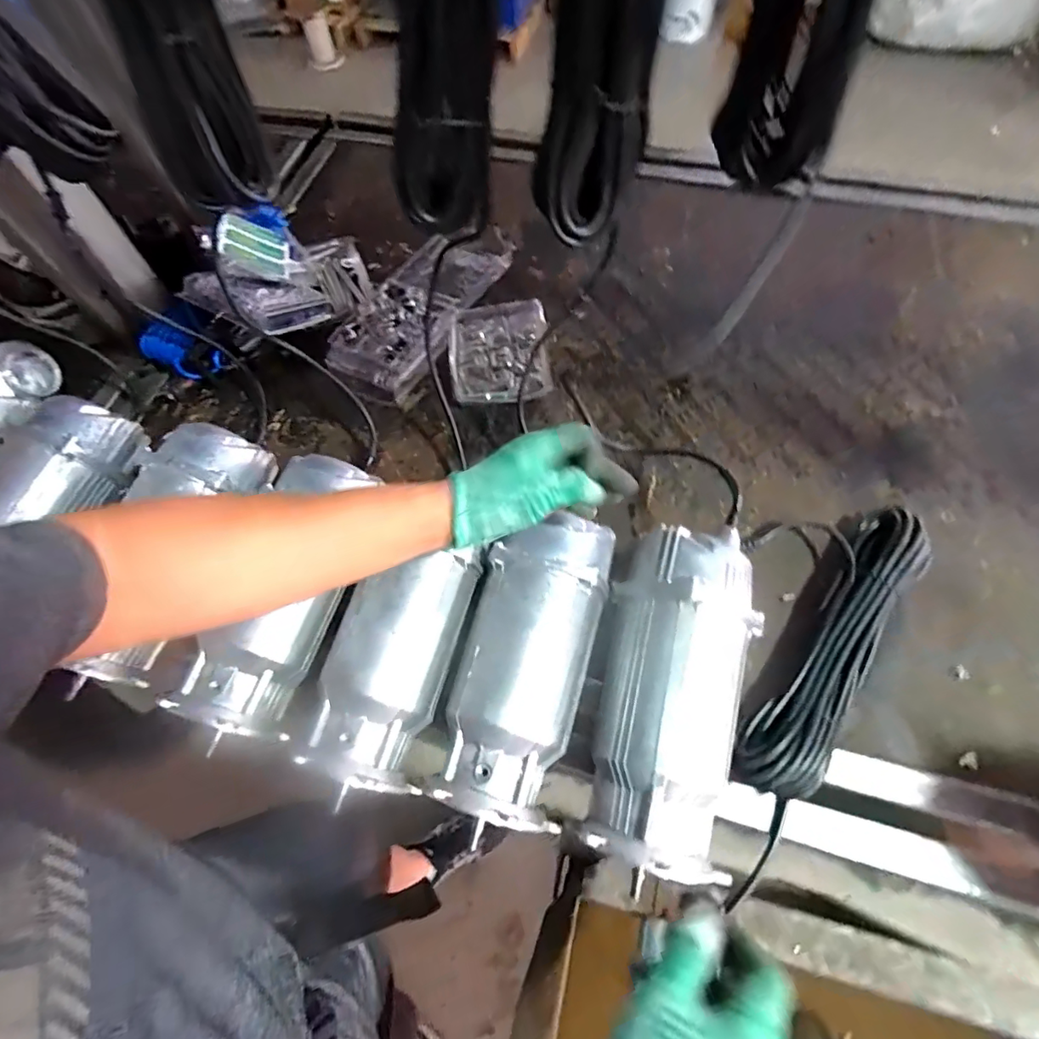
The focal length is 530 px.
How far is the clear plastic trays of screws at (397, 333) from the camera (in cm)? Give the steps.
Endpoints: (492, 227), (373, 400)
Real span ≈ 33.3 cm
Span in pixels = sqrt((492 - 373)^2 + (400 - 227)^2) = 210 px
Distance = focal length * real span / span in pixels = 530 * 33.3 / 210 = 84.0 cm
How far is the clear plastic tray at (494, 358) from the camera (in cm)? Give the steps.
Endpoints: (447, 351), (547, 351)
Real span ≈ 14.8 cm
Span in pixels = 547 - 447 = 100 px
Distance = focal length * real span / span in pixels = 530 * 14.8 / 100 = 78.4 cm
